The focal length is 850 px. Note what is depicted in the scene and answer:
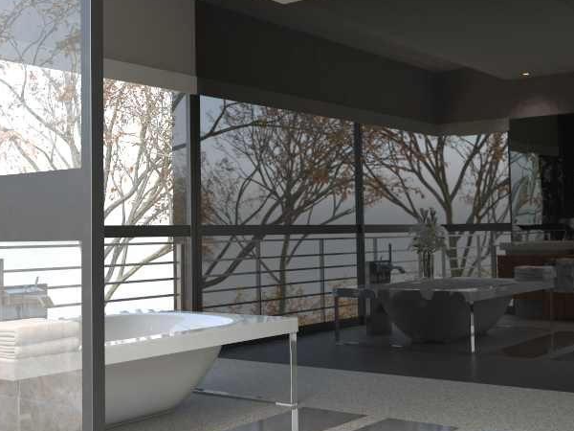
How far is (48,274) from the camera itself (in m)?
2.50

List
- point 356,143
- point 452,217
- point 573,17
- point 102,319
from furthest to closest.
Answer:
point 356,143 → point 452,217 → point 573,17 → point 102,319

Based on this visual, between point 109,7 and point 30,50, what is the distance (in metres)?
3.40

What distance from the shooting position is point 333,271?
6274 mm

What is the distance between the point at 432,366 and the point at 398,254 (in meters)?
0.79

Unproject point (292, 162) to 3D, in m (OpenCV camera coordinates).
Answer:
(0.04, -0.41, 6.51)

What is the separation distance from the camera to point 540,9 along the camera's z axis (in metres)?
5.34

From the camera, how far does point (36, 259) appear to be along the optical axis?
266 centimetres

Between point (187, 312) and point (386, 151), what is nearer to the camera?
point (187, 312)

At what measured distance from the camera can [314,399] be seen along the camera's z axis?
16.8 feet

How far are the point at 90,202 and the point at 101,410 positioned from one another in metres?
0.26

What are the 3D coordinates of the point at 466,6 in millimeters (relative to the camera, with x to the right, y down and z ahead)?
(1202, -1401, 5644)

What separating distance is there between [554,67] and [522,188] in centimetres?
78

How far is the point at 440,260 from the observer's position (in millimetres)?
5751

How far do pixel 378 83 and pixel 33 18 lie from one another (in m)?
3.20

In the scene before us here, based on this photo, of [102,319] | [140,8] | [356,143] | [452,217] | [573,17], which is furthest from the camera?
[140,8]

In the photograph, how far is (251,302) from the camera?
6.74 m

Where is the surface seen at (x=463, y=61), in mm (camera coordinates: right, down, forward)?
(1182, -1029, 5654)

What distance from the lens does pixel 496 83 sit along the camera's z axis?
5.51m

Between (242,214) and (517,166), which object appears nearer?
(517,166)

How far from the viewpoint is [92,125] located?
1.07 meters

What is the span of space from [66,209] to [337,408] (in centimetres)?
396

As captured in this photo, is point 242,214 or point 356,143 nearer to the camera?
point 356,143
